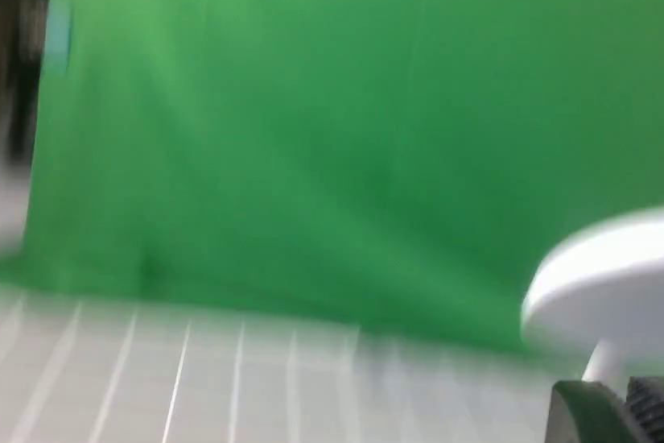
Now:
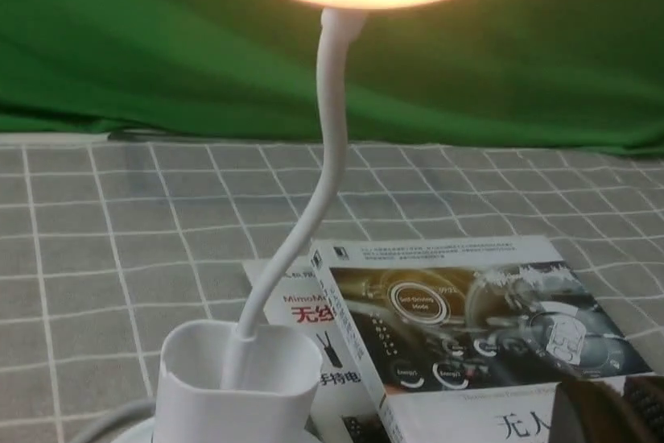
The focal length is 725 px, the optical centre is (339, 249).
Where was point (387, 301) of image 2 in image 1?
out of view
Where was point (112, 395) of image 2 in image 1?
out of view
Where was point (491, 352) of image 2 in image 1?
out of view
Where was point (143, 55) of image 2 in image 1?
[398, 270]
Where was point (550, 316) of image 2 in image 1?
out of view
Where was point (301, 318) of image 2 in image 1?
out of view
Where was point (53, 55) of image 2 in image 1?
[327, 262]
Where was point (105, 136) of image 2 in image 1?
[353, 332]
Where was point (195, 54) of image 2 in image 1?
[441, 274]
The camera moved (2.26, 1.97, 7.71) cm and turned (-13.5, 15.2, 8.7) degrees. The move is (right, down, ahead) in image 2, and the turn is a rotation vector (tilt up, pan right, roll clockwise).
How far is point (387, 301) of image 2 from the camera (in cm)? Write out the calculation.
In image 1: out of view, so can't triangulate
Estimated depth ≈ 44.8 cm
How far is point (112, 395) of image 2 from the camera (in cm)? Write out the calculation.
In image 1: out of view, so can't triangulate
Estimated depth ≈ 39.2 cm
